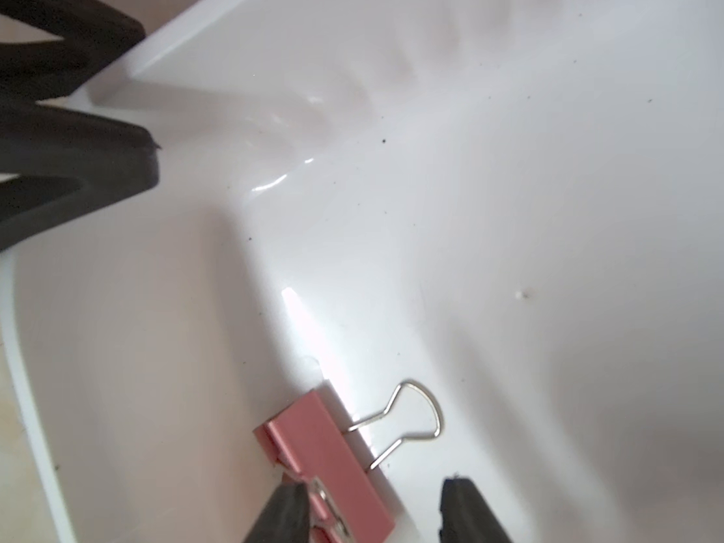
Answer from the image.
### quick check: the single pink binder clip at (329, 473) or the surface at (33, 190) closer to cam?
The surface at (33, 190)

### What depth would a depth sensor at the camera report for the surface at (153, 397)?
Approximately 134 millimeters

### Is the surface at (277, 336) nearer than 300 millimeters to the camera or not?
Yep

